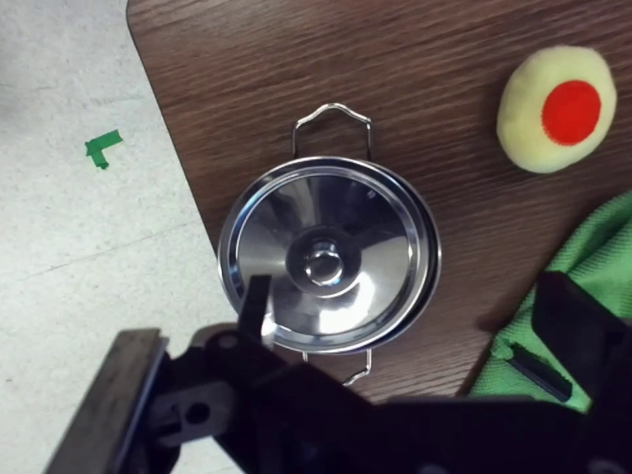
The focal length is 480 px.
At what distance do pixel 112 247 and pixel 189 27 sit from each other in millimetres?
835

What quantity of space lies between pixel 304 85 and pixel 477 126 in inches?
3.35

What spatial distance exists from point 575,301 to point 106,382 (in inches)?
4.61

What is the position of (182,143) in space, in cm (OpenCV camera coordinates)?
(-6.5, -4.5, 23.7)

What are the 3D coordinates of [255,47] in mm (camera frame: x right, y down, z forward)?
(-28, -87, 223)

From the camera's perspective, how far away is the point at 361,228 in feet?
0.675

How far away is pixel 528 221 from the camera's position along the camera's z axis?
244mm

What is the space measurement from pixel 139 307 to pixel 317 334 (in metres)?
0.879

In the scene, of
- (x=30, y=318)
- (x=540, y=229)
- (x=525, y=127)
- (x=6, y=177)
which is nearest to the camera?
(x=525, y=127)

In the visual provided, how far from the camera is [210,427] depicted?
0.102 meters

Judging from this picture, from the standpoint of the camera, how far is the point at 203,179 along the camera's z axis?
9.52 inches

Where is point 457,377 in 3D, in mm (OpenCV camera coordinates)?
(81, 80, 274)

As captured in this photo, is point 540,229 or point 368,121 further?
point 540,229

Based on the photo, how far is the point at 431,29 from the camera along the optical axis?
8.62 inches

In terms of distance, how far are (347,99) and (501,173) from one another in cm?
8.4

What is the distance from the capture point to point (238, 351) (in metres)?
0.107

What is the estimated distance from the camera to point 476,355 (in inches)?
10.58

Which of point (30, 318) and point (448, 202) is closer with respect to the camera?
point (448, 202)

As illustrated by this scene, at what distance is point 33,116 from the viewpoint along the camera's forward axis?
89.8 centimetres

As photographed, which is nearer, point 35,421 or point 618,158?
point 618,158

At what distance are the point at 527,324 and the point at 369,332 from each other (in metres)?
0.089

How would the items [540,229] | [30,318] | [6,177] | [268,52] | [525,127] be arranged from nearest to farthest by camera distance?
1. [525,127]
2. [268,52]
3. [540,229]
4. [6,177]
5. [30,318]

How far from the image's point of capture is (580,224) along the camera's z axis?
0.798 ft
